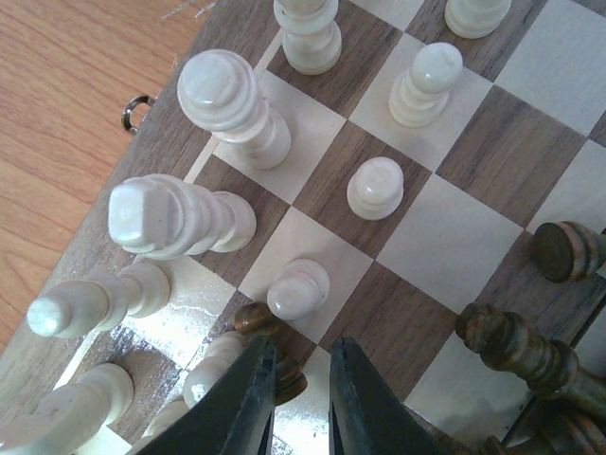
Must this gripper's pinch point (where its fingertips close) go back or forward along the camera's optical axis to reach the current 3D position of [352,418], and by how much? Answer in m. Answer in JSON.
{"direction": "back", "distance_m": 0.034}

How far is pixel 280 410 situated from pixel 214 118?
88 mm

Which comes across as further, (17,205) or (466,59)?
(17,205)

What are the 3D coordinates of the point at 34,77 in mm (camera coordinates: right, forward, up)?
(-109, 149, 60)

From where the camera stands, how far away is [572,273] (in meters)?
0.090

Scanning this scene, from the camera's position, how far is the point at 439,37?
0.108 meters

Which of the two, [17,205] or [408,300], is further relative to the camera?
[17,205]

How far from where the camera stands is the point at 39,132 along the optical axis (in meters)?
0.148

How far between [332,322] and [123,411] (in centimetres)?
7.1

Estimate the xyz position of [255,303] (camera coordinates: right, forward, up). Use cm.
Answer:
(-1.4, 10.7, -2.2)

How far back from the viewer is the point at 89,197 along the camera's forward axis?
146mm

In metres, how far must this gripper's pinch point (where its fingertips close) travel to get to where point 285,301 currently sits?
0.020

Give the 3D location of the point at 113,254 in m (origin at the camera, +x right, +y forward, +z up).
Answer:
(-0.061, 0.118, -0.009)

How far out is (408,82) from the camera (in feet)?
0.296

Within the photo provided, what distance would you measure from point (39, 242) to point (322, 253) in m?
0.118

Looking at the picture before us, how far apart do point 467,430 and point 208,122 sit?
0.108 m

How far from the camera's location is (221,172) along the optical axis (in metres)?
0.115

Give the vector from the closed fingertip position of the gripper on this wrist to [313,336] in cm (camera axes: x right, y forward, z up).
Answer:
(0.2, 1.5, -0.1)

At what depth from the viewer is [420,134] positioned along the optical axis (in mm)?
108

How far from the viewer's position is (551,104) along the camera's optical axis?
0.104 m

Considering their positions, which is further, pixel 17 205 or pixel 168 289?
pixel 17 205

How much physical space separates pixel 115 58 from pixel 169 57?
0.87 inches

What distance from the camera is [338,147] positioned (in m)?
0.111

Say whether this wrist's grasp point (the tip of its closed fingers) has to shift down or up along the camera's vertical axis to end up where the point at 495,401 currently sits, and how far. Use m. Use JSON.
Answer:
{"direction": "down", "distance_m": 0.017}
